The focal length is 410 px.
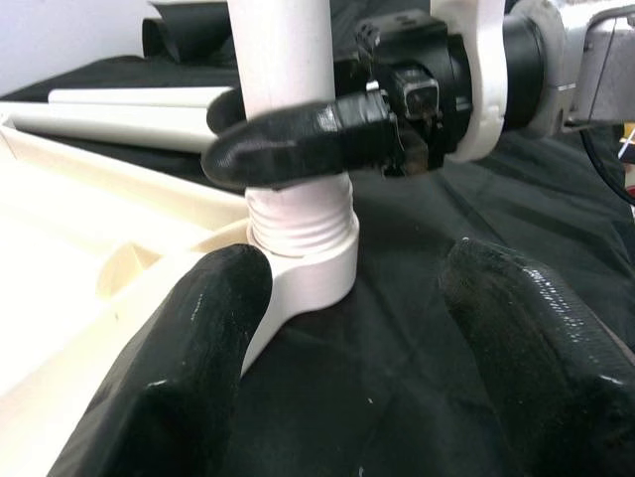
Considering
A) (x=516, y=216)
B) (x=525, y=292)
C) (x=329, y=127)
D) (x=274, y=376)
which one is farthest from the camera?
(x=516, y=216)

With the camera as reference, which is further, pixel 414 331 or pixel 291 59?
pixel 414 331

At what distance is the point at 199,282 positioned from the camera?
0.075 metres

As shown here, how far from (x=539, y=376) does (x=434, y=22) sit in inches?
4.93

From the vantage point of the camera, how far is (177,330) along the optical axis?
0.063 metres

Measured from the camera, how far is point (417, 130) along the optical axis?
150mm

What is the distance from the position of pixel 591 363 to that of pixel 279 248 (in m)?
0.146

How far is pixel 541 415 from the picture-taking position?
0.063 m

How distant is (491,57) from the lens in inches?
5.46

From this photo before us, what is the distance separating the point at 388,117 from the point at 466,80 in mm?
35

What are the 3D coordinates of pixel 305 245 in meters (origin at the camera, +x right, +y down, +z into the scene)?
(-0.007, 0.004, 0.189)

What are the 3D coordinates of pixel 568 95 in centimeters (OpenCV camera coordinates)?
(9.4, -5.4, 15.3)

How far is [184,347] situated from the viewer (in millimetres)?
61

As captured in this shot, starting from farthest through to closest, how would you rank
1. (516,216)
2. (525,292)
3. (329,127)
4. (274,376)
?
1. (516,216)
2. (274,376)
3. (329,127)
4. (525,292)

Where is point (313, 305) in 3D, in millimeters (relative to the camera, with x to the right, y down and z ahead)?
(-4, 35, 209)

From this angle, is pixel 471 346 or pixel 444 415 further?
pixel 444 415

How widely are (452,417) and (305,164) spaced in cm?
11.6

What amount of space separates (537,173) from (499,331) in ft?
0.953

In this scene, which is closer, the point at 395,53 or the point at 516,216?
the point at 395,53

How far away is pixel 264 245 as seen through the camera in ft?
0.642

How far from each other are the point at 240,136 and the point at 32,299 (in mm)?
171

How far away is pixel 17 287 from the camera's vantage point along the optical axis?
22.9 centimetres

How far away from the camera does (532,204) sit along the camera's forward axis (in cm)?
28.9
